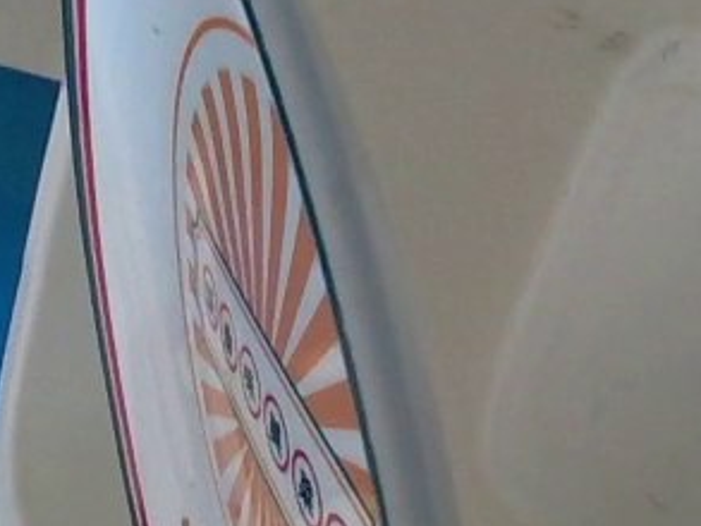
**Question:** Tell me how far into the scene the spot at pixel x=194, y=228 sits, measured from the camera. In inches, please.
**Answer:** Around 6.3 inches.

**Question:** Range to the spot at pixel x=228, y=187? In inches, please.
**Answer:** Around 5.6 inches.

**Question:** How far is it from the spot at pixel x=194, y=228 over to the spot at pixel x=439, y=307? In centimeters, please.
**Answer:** Around 24.6 centimeters.

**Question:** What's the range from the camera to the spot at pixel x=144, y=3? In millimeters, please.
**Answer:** Around 149 millimeters.

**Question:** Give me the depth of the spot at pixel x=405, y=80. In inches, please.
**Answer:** Around 13.7 inches.

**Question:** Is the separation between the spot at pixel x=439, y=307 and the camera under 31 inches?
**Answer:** Yes.

